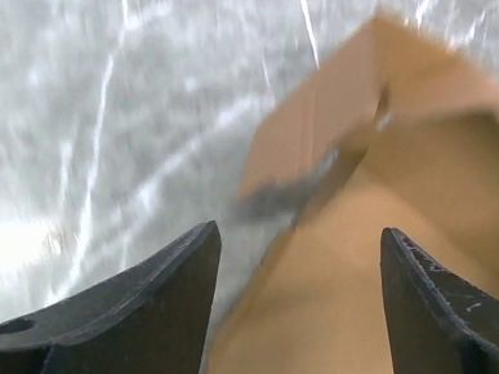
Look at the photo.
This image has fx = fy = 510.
Question: Side offset from my fingertips to the cardboard @ (444, 161) in centimetres?
Answer: Approximately 7.0 centimetres to the right.

Question: How far forward along the gripper's axis does the cardboard @ (444, 161) sit relative to the gripper's fingertips in centimetres?
Answer: Something like 9.3 centimetres.

